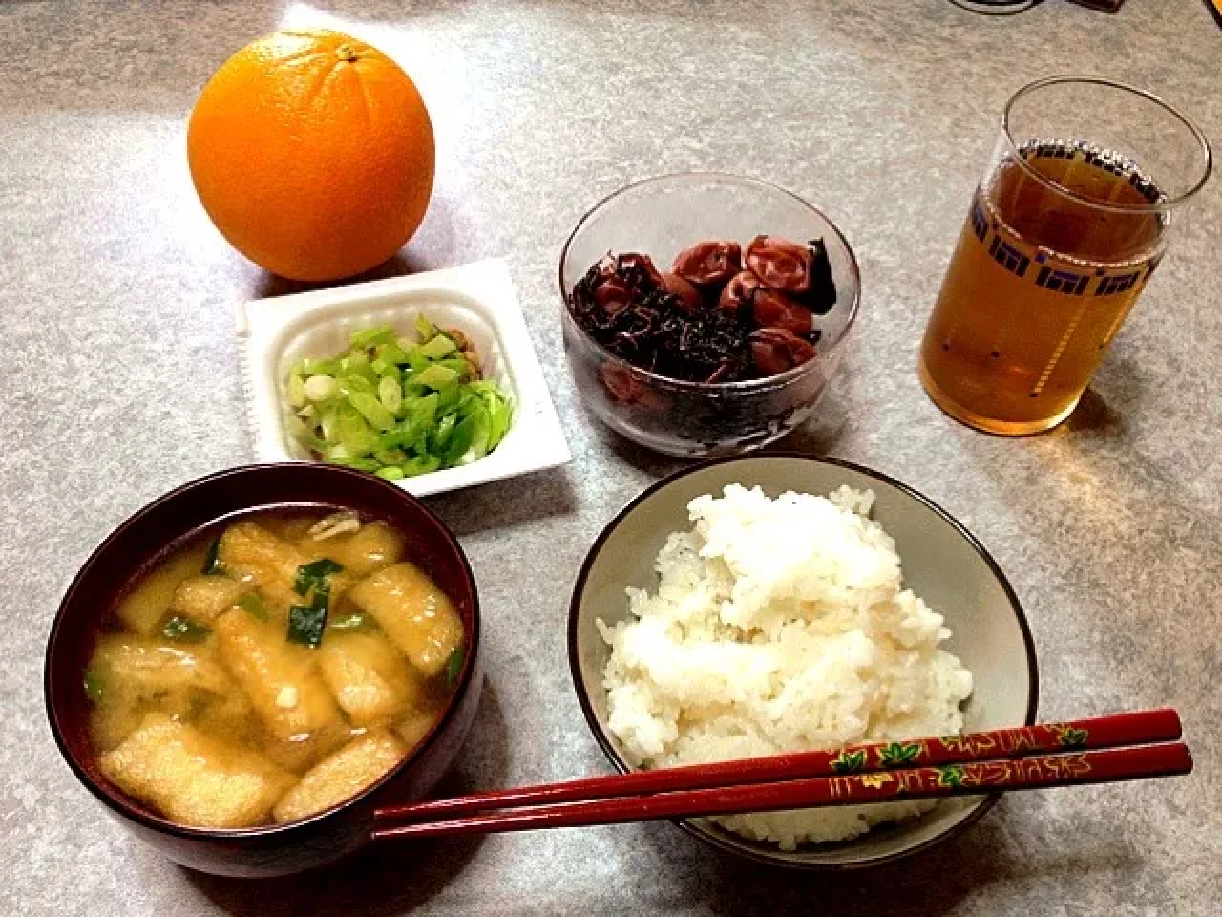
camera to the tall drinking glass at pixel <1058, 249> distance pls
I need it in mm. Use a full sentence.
The tall drinking glass at pixel <1058, 249> lies at roughly 530 millimeters from the camera.
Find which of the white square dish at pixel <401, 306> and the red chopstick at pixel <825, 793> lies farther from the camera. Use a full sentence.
Between the white square dish at pixel <401, 306> and the red chopstick at pixel <825, 793>, the object deeper in the scene is the white square dish.
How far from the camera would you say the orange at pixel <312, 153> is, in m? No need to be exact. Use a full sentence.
Measured from the camera, the orange at pixel <312, 153> is 0.56 meters away.
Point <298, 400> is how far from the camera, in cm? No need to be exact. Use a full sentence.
In this image, the depth of point <298, 400> is roughly 55 centimeters.
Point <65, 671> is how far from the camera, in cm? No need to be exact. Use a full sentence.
The estimated depth of point <65, 671> from the camera is 46 centimeters.
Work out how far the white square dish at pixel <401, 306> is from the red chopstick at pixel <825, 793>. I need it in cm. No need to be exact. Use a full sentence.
distance from the white square dish at pixel <401, 306> to the red chopstick at pixel <825, 793> is roughly 24 centimeters
